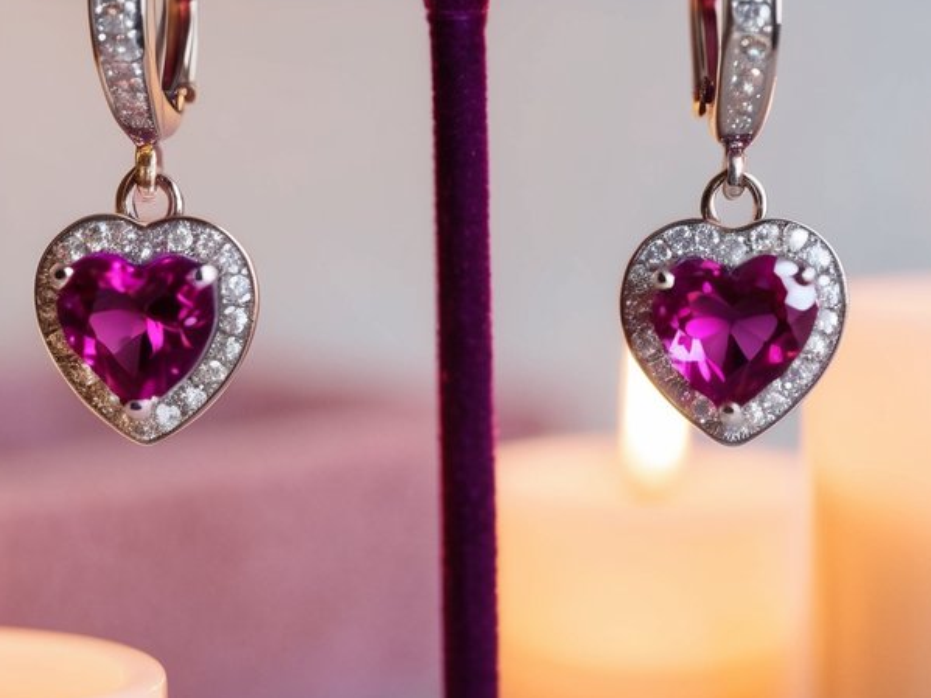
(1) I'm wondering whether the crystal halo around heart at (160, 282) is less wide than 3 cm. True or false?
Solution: true
